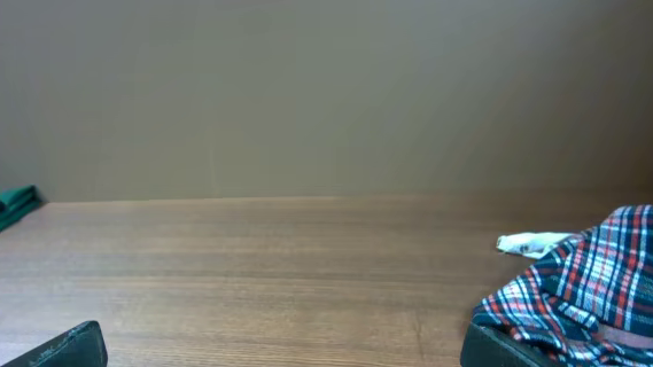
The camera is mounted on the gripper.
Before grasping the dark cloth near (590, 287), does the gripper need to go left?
nope
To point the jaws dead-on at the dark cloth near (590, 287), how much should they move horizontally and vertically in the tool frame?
0.26 m right, 0.13 m down
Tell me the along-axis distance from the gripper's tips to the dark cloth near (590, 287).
0.20 m
